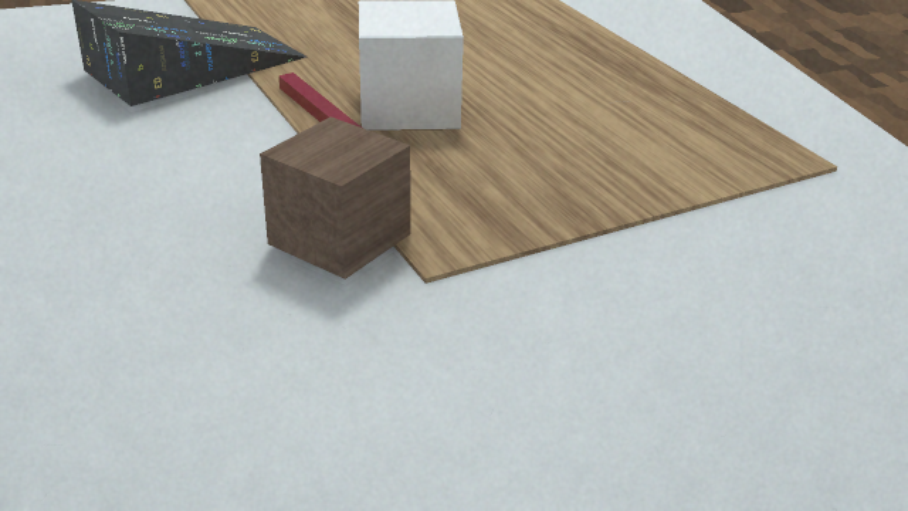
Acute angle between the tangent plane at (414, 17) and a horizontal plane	0°
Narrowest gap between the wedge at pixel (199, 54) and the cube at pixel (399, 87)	5.7 centimeters
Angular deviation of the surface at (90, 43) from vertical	0°
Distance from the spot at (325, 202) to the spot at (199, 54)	20.5 centimeters
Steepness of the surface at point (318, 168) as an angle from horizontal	1°
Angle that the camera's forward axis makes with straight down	57°
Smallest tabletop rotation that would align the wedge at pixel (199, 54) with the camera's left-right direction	40°
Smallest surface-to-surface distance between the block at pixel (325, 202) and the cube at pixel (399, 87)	7.5 centimeters
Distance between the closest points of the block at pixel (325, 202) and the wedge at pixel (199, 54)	15.3 centimeters
